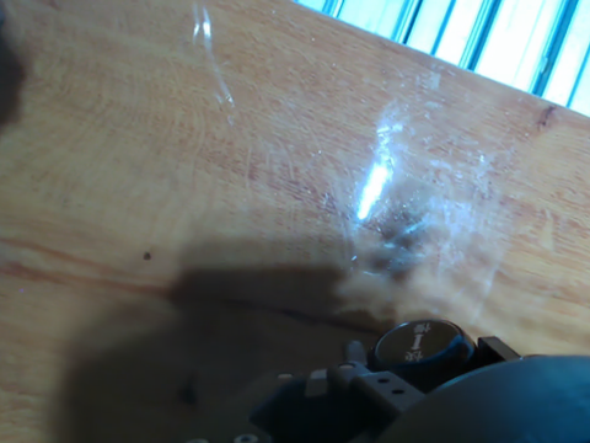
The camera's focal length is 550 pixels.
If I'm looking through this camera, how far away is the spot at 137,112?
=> Depth: 13.4 inches.
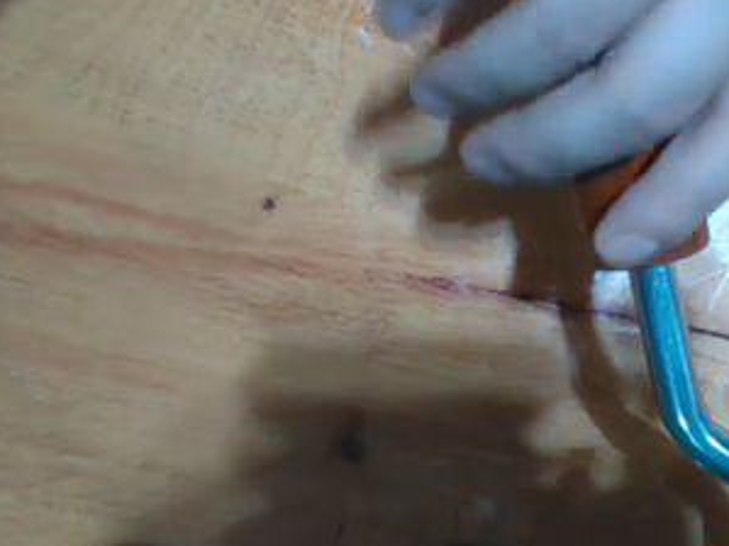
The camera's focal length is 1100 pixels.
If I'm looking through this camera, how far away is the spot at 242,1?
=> Depth: 14.9 inches.
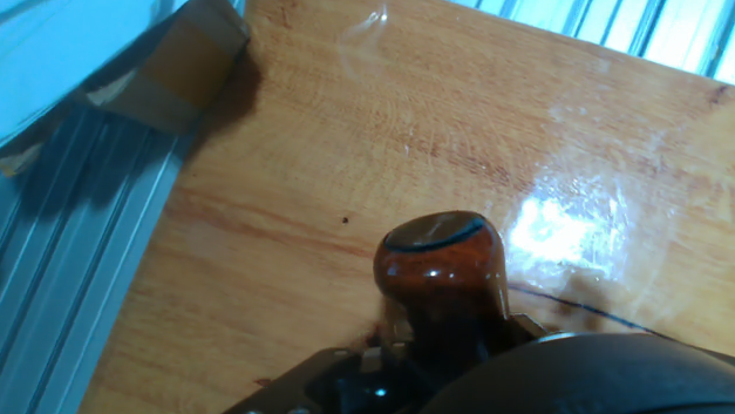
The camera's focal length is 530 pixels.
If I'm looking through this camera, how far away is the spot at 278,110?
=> Depth: 16.0 inches.
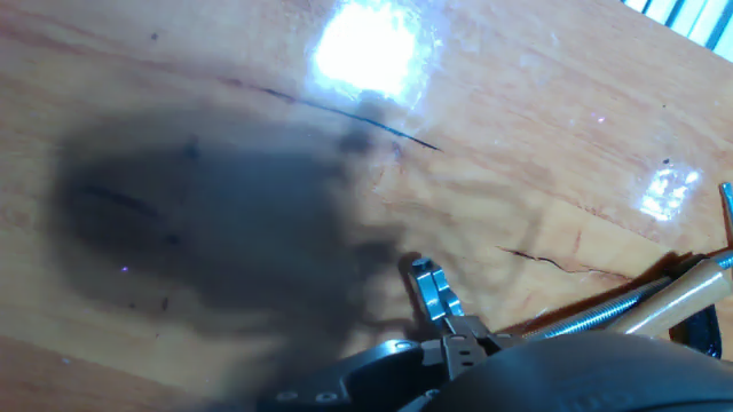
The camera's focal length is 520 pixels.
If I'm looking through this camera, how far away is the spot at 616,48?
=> Depth: 15.7 inches.
